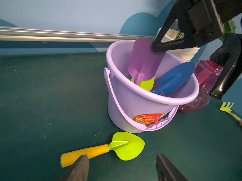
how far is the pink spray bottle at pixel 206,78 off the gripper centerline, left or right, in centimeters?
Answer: Right by 25.3 centimeters
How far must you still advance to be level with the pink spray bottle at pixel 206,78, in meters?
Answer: ~0.237 meters
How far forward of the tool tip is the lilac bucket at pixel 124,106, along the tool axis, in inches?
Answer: ~4.4 inches
